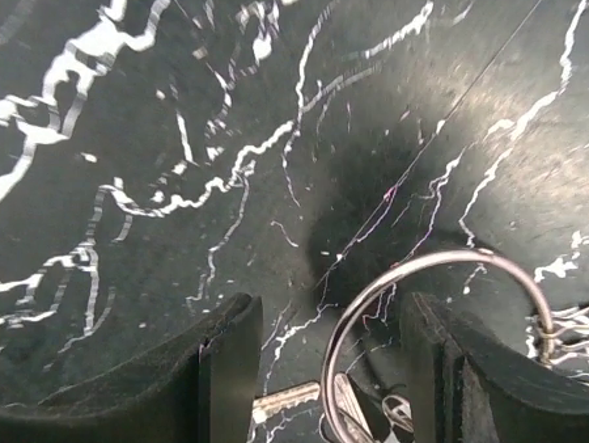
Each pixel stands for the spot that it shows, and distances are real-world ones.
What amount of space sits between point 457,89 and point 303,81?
5.4cm

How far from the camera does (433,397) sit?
119 mm

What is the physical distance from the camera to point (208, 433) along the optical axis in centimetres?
9.7

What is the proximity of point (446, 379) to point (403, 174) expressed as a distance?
3.46 inches

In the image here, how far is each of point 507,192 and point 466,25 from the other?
0.057m

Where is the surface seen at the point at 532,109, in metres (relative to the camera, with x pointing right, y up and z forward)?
(0.079, 0.037, 0.165)

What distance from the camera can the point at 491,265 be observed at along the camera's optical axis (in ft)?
0.579

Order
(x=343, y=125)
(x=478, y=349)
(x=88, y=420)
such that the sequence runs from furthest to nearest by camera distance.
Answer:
(x=343, y=125)
(x=478, y=349)
(x=88, y=420)

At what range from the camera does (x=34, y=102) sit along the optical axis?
0.214 meters

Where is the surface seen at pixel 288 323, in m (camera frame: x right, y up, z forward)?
(-0.002, -0.039, 0.200)

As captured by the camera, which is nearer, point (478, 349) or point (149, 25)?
point (478, 349)

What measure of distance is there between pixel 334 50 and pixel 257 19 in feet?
0.099

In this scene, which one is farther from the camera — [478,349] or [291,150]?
[291,150]

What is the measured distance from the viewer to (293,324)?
0.200 metres

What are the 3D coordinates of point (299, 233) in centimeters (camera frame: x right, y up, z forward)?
(0.2, -0.5, 19.3)

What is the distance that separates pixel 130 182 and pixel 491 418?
0.553 feet

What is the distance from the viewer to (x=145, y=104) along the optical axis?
20.1cm

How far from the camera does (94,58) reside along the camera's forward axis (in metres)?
0.204

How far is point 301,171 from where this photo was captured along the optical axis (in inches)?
7.46

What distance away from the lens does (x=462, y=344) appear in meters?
0.096

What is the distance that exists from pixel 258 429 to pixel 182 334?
11.9cm

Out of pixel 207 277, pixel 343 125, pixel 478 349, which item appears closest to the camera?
pixel 478 349

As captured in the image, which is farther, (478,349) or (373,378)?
(373,378)
